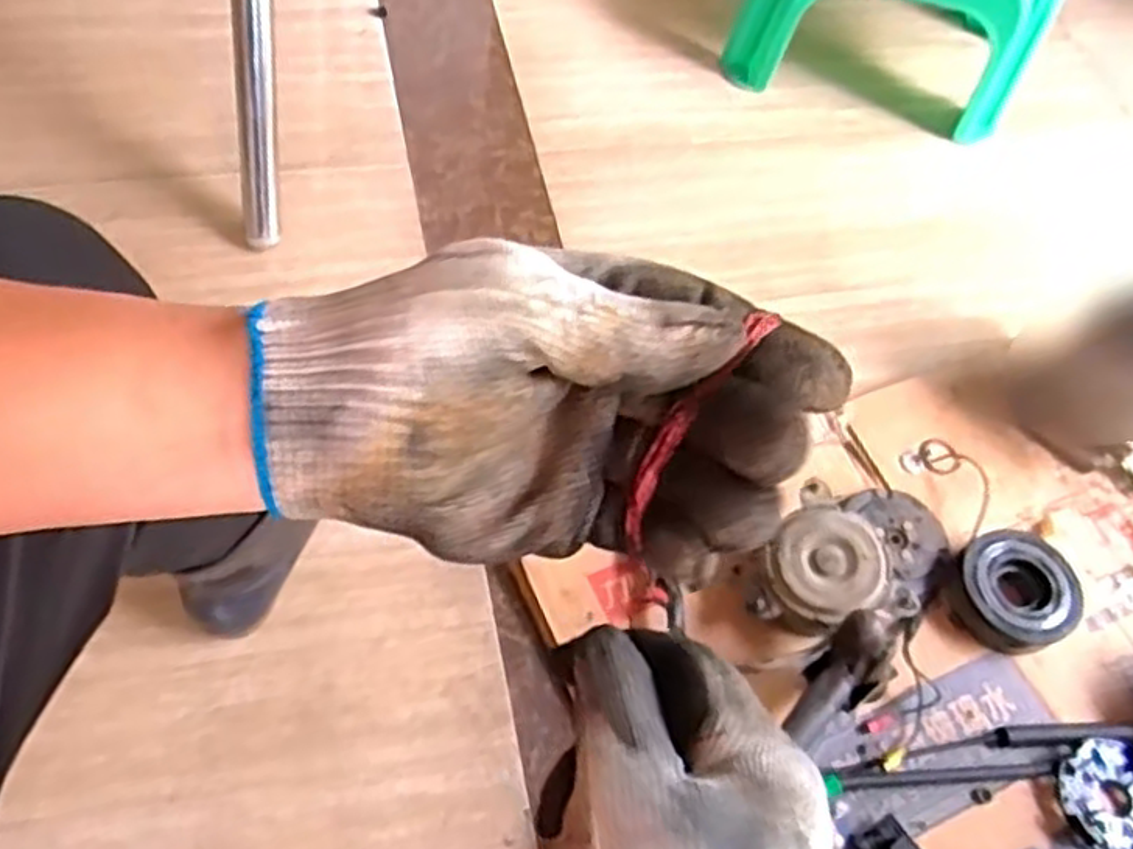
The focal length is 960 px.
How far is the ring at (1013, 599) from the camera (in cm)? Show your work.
Edge pixels: (943, 591), (1083, 591)
True size ~ 12.1 cm
Apparent size = 1083 - 943 = 140 px
Distance = focal length * true size / apparent size = 960 * 12.1 / 140 = 83.0 cm
